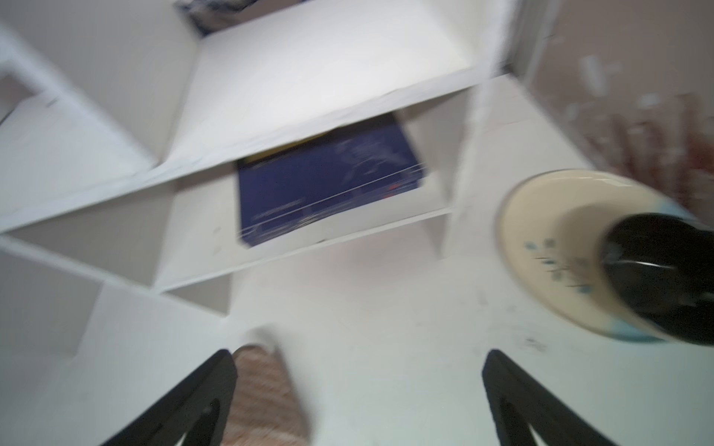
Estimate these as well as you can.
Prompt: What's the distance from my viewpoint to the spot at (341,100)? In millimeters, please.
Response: Around 149 millimeters

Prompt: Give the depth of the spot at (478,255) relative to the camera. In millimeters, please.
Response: Around 340 millimeters

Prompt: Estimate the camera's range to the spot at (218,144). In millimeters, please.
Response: Around 151 millimeters

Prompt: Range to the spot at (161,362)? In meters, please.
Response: Around 0.341 meters

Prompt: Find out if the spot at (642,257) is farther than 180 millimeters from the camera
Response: Yes

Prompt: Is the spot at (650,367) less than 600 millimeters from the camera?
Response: Yes

